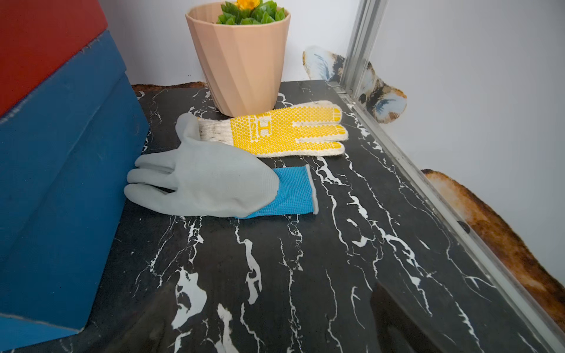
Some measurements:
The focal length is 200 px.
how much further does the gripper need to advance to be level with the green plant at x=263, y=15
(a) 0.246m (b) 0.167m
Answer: a
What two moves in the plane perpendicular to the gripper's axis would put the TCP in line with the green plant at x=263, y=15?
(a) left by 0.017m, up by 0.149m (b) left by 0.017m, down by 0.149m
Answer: a
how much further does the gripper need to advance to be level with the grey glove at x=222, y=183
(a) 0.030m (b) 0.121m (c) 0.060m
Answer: b
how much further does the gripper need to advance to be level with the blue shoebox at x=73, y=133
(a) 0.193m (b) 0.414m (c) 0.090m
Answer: c
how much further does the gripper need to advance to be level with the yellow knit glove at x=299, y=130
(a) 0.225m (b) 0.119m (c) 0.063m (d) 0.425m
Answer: a
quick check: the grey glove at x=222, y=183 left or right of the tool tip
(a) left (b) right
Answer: a
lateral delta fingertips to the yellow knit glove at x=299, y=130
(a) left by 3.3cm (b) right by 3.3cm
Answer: b
